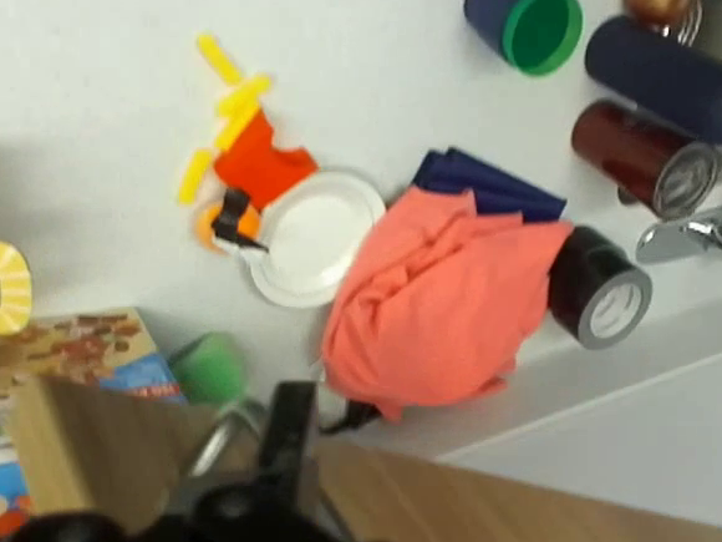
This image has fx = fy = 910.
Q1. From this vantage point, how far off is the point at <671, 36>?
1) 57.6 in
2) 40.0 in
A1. 2)

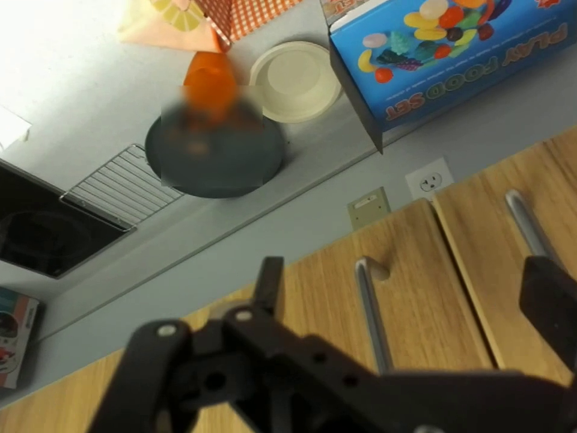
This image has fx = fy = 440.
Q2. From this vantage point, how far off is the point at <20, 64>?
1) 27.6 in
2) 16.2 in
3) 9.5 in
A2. 1)

